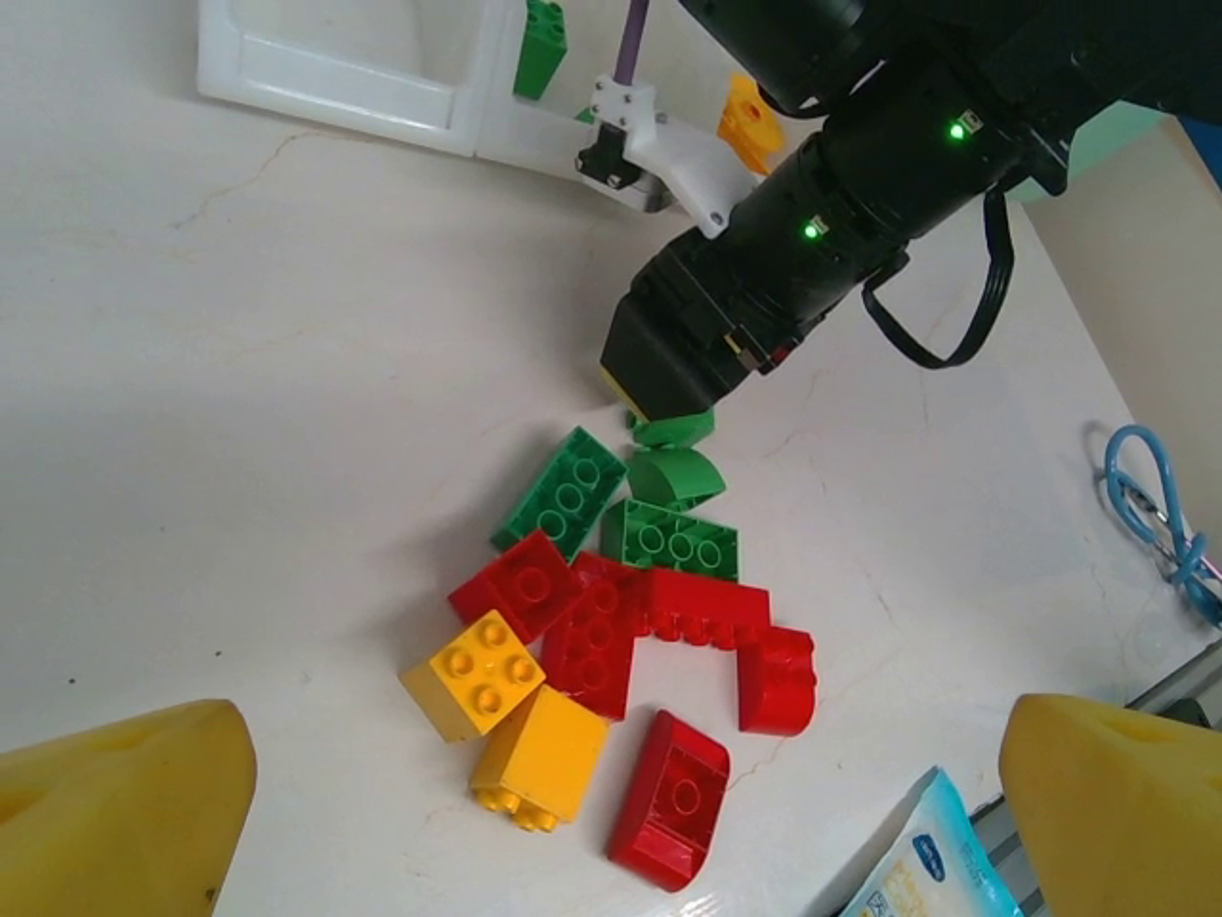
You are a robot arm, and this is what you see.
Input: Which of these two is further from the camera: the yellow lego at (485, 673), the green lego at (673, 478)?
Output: the green lego
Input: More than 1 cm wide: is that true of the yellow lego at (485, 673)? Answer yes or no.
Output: yes
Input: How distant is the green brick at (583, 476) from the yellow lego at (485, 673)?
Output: about 10.6 cm
